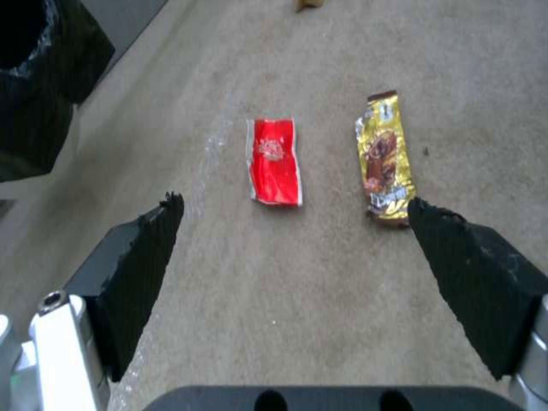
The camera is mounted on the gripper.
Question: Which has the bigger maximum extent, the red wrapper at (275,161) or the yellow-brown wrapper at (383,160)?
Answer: The yellow-brown wrapper.

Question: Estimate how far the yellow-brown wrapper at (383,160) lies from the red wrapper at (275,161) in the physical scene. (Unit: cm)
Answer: About 17.4cm.

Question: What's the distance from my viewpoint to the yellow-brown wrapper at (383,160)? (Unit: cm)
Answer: About 44.4cm.

